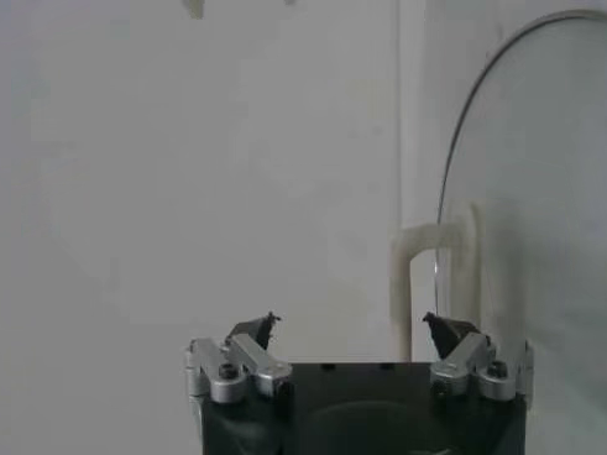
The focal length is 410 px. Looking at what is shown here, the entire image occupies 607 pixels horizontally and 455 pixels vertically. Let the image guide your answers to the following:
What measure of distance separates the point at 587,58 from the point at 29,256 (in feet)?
2.069

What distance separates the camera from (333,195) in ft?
1.838

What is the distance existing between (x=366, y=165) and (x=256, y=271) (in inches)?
8.31

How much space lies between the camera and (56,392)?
22.85 inches

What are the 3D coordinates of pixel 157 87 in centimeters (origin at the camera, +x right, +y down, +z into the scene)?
(-18.7, -18.0, 53.5)

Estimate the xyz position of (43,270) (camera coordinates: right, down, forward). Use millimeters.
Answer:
(-344, 57, 559)

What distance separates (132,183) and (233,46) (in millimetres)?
221

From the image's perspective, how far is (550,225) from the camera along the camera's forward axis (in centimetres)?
18.3

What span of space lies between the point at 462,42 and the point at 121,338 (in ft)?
1.797

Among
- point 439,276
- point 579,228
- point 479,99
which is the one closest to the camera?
point 579,228

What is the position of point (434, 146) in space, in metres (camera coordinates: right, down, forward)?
(0.122, -0.075, 0.372)

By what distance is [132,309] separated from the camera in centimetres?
57.2

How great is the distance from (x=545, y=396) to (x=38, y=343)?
0.615 m

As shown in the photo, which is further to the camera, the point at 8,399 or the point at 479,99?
the point at 8,399

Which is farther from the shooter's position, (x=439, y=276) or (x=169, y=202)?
(x=169, y=202)

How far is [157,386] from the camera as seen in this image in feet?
1.929

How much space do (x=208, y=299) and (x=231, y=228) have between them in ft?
0.349

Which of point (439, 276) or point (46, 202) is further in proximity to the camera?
point (46, 202)

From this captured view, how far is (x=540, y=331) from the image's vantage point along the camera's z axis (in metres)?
0.194

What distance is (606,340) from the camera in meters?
0.149

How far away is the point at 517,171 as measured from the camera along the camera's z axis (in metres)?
0.213

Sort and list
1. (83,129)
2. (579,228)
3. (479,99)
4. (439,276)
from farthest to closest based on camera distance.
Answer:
(83,129), (439,276), (479,99), (579,228)

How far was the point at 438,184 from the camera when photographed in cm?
36.4
